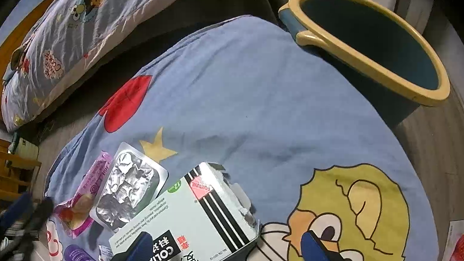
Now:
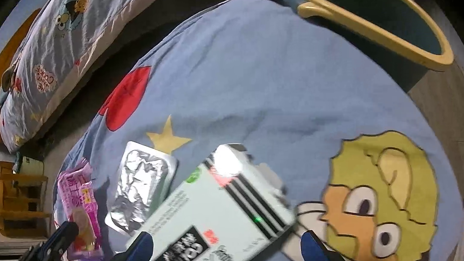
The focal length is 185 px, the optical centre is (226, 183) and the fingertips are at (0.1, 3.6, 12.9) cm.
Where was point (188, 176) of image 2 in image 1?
[171, 186]
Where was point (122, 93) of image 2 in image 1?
[122, 97]
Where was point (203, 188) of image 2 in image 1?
[181, 198]
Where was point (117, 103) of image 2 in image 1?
[116, 106]
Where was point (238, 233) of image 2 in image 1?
[206, 242]
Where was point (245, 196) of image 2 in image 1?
[215, 211]
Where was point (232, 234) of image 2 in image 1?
[201, 242]
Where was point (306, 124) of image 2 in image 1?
[283, 151]
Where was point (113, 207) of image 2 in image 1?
[100, 203]
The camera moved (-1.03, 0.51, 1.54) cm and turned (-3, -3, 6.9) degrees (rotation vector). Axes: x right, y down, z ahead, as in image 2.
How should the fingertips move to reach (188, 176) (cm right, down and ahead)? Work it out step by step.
Match in image 1: (171, 186)
Lens distortion: small
Corrected for the turn = (171, 186) rotated by (3, 3, -6.9) degrees = (182, 182)
Parallax in x = 182 - 188 = -6 px, too small to triangulate
Depth by eye ≈ 13.2 cm
Right of the camera = (x - centre x) * depth / focal length = (188 - 226) * 13.2 / 185 = -2.7 cm
Down from the camera = (y - centre y) * depth / focal length = (176 - 183) * 13.2 / 185 = -0.5 cm
From the fingertips = (right, down, depth) - fingertips = (-2.7, -0.5, 13.2) - (0.1, 3.6, 12.9) = (-2.8, -4.1, 0.3) cm
Between the fingers? no
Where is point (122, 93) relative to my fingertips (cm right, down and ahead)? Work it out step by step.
Match in image 1: (122, 97)
Lens distortion: too large to triangulate
Depth by eye ≈ 18.3 cm
Right of the camera ≈ -13.1 cm
Down from the camera ≈ -11.3 cm
From the fingertips = (right, down, depth) - fingertips = (-13.1, -11.3, 18.3) - (0.1, 3.6, 12.9) = (-13.2, -14.9, 5.4) cm
Between the fingers? no
